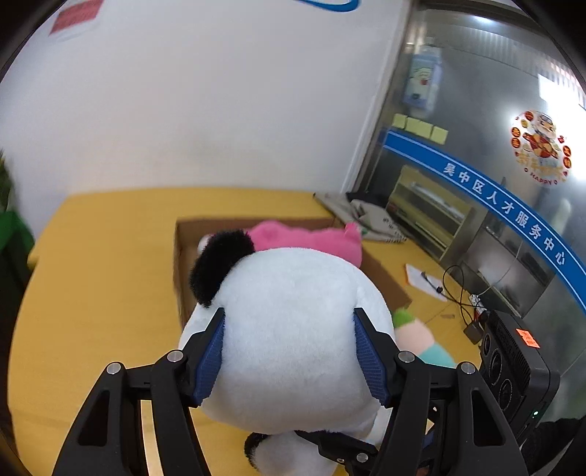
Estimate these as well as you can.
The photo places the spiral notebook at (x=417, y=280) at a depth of 26 in.
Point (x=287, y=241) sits 17 in from the camera.
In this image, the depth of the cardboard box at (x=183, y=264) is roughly 18 in.
